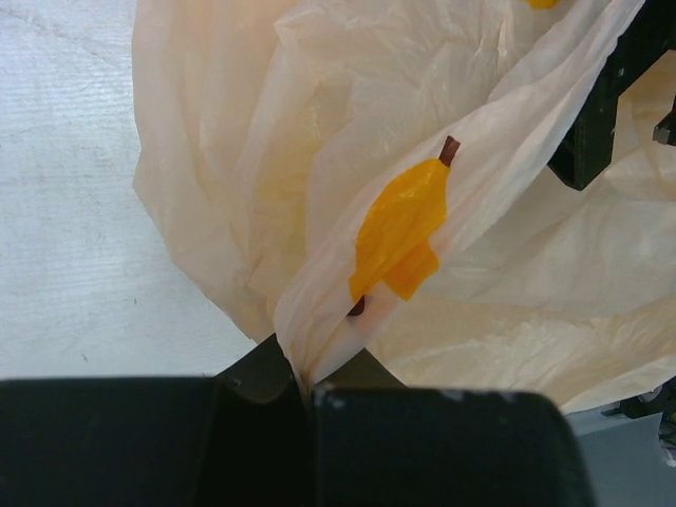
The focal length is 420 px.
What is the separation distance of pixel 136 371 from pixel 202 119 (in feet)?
0.535

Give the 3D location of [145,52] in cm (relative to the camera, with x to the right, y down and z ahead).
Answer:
(-10.3, -11.2, 22.3)

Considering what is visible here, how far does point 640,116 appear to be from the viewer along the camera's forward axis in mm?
237

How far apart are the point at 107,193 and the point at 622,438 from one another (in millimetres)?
502

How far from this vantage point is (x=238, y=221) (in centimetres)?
24.0

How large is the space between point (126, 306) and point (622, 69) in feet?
0.896

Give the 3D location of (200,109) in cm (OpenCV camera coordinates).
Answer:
(-7.8, -8.6, 23.7)

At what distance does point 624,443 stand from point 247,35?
49.6 cm

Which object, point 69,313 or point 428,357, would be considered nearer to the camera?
point 69,313

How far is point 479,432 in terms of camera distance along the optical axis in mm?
34

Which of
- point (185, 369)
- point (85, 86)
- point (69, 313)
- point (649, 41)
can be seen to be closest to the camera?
point (649, 41)

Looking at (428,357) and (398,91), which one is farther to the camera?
(428,357)

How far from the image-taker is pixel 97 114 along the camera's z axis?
223mm

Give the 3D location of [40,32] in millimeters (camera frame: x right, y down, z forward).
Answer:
(-149, -114, 208)

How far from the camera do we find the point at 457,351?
0.294m

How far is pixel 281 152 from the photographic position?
0.241 m

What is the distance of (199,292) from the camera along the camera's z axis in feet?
0.856

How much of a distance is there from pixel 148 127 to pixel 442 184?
19.2 centimetres

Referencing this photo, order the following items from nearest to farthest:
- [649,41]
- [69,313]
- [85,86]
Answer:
[649,41] < [85,86] < [69,313]

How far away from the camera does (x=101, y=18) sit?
213 millimetres

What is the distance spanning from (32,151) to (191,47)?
0.337ft

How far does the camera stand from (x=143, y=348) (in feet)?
0.861
